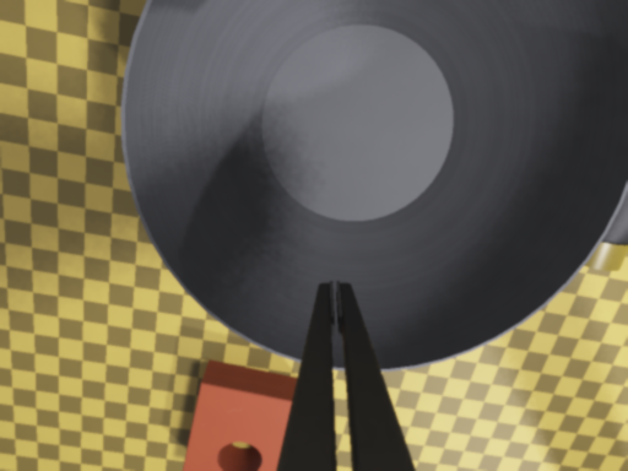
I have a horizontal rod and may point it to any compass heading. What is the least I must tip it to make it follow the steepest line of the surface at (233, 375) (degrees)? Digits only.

90

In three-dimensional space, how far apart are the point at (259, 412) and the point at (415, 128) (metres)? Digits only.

0.176

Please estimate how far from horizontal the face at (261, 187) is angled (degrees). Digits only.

49

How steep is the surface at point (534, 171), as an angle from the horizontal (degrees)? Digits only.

64

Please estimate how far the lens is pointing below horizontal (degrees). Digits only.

70

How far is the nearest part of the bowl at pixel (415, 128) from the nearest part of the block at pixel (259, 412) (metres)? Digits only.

0.080

